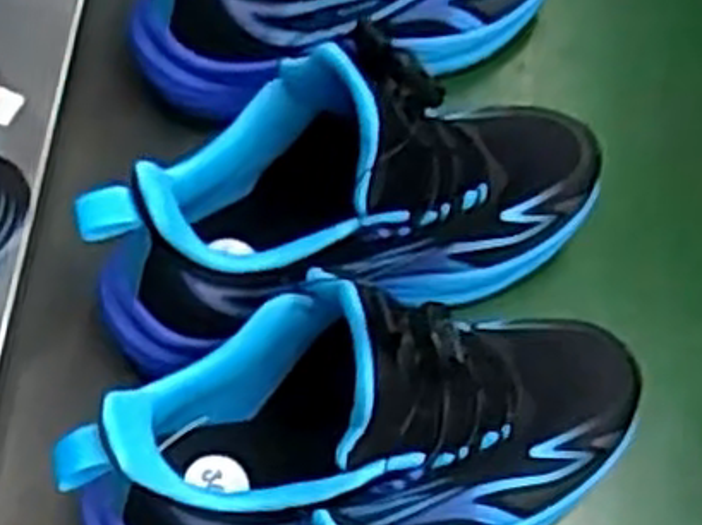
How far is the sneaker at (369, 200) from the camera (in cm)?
49.8
